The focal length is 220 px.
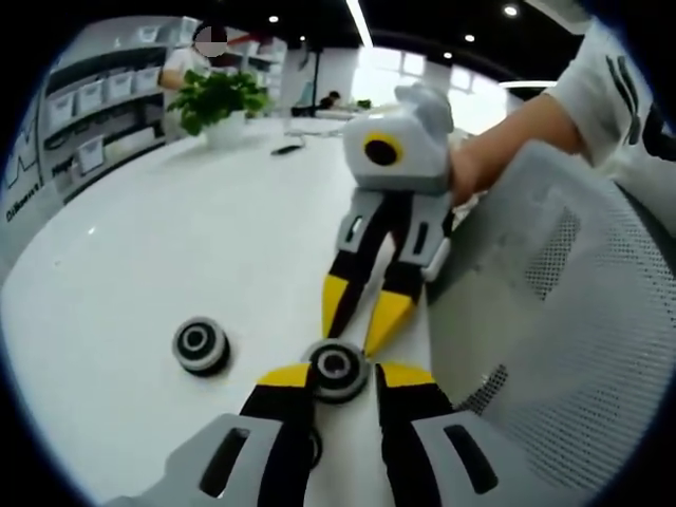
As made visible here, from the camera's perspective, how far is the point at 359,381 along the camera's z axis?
0.12 meters

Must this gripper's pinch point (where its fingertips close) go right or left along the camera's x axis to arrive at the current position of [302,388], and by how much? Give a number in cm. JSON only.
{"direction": "left", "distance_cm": 2.0}

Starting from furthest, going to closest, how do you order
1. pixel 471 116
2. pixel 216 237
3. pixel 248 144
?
pixel 471 116 > pixel 248 144 > pixel 216 237

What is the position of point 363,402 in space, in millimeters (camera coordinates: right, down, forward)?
(14, 94, 126)

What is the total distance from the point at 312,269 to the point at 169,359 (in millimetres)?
157

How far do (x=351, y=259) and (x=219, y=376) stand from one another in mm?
134

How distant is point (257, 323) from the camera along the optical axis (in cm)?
16.4

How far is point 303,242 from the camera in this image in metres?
0.25

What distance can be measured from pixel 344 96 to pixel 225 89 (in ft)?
13.57

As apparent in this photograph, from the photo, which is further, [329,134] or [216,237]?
[329,134]

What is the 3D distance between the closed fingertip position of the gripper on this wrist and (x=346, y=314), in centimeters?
5.7

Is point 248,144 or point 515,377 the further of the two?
point 248,144

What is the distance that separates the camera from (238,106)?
535 millimetres

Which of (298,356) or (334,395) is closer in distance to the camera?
(334,395)

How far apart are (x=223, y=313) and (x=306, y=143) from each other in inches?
27.43

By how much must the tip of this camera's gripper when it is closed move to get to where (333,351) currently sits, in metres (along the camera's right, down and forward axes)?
(-0.010, 0.000, 0.020)

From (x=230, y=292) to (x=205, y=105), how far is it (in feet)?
2.19

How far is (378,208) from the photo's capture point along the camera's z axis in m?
0.18

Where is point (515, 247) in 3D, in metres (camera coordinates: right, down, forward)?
(0.153, -0.010, 0.155)

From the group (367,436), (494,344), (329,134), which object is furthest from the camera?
(329,134)

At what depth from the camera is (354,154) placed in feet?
0.49

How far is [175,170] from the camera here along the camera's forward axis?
45.5 centimetres

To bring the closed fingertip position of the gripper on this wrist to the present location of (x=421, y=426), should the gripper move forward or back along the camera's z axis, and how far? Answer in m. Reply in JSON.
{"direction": "back", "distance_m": 0.063}

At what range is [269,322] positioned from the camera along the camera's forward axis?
0.548 ft

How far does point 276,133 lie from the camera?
855 mm

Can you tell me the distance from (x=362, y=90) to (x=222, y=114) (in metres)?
4.20

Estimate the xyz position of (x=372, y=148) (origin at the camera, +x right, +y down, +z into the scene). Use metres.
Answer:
(0.020, -0.076, 0.140)
